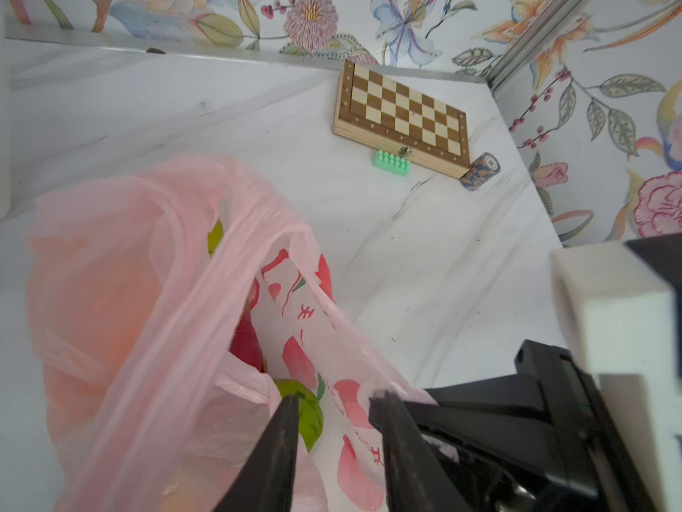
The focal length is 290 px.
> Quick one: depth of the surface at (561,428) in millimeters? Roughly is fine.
About 121 millimeters.
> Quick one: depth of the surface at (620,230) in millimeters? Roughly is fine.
About 531 millimeters.
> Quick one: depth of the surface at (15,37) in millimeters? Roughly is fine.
About 332 millimeters.
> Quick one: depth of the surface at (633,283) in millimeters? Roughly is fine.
About 75 millimeters.
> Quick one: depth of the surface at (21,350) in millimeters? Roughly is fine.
About 248 millimeters.
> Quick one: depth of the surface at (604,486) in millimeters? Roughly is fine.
About 108 millimeters.
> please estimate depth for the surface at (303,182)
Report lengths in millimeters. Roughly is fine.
About 394 millimeters.
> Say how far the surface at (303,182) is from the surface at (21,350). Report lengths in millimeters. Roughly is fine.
About 317 millimeters.
